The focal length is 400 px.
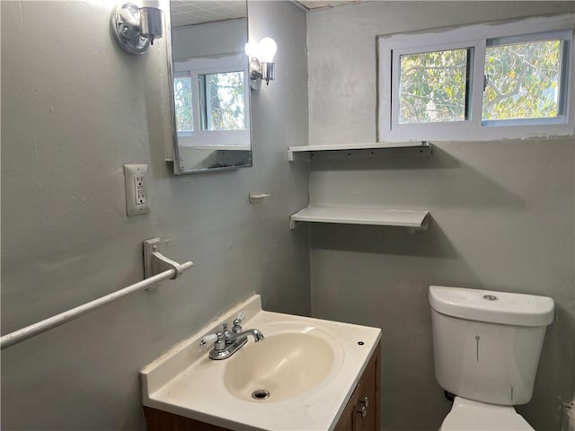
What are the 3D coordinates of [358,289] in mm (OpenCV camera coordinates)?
(353, 371, 2016)

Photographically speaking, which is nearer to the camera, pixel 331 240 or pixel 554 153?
pixel 554 153

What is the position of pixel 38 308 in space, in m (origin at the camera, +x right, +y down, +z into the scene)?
(-0.48, 0.18, 0.77)

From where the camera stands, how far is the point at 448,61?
1.75m

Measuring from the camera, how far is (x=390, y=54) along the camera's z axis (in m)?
1.81

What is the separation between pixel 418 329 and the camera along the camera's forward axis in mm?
1917

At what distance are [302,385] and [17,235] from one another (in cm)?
92

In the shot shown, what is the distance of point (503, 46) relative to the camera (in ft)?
5.43

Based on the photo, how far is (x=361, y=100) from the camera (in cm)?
187

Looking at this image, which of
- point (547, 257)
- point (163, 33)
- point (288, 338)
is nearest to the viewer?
point (163, 33)

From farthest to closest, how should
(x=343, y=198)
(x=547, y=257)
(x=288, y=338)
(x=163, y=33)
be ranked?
(x=343, y=198) > (x=547, y=257) > (x=288, y=338) > (x=163, y=33)

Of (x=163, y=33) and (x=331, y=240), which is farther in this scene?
(x=331, y=240)

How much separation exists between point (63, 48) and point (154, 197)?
0.38 meters

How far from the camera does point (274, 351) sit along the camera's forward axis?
54.6 inches

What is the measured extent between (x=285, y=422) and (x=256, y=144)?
0.96m

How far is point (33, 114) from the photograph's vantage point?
0.75 meters

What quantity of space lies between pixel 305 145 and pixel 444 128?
63cm

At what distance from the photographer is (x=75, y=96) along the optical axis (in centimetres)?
82

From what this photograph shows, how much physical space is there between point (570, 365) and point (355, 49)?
1.65m

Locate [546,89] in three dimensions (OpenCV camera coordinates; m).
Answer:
(1.05, -0.51, 1.63)

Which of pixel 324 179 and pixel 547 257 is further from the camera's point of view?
pixel 324 179

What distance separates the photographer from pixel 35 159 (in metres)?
0.75

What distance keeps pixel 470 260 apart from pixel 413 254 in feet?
0.79
